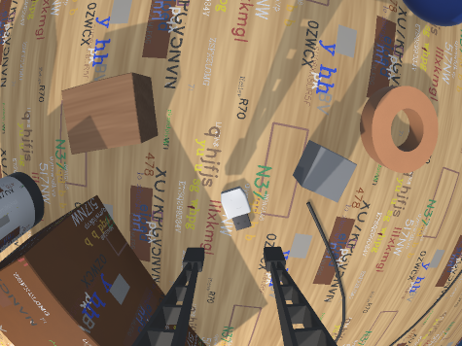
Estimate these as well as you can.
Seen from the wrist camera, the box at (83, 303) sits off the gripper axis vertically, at 2.1 cm down.
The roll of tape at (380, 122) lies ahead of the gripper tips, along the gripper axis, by 2.0 cm.
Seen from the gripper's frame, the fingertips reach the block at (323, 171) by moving 5.6 cm right, 5.0 cm up and 1.2 cm forward.
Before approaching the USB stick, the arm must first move 0.2 cm right and 1.7 cm up.
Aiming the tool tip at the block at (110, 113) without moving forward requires 7.3 cm left and 8.7 cm up.
